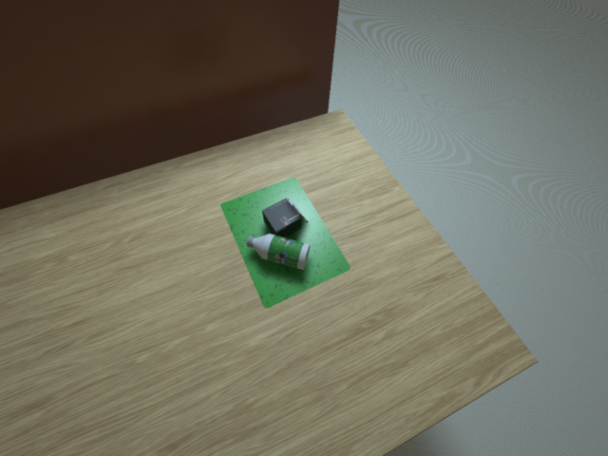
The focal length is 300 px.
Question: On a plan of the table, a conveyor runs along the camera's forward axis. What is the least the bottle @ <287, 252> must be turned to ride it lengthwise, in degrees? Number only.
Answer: 75

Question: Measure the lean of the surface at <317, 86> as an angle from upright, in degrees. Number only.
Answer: 0

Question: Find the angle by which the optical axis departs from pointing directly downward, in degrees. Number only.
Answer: 31

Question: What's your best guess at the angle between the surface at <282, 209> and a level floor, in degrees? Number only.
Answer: 0

